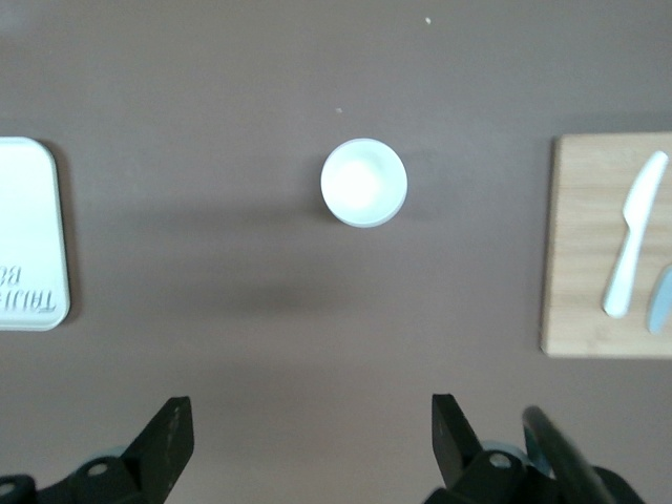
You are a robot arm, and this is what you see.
[request] camera to the point at column 279, row 56 distance pls
A: 21.9 cm
B: 83.7 cm
C: 42.8 cm
[reply] C: 42.8 cm
[request] What depth would a depth sensor at the camera report for the point at column 550, row 190?
A: 29.2 cm
B: 13.0 cm
C: 19.5 cm
D: 43.6 cm
[reply] D: 43.6 cm
[request] Does the point at column 643, row 116 fall at a range of less than 90 cm from the camera?
A: No
B: Yes
[reply] B: Yes
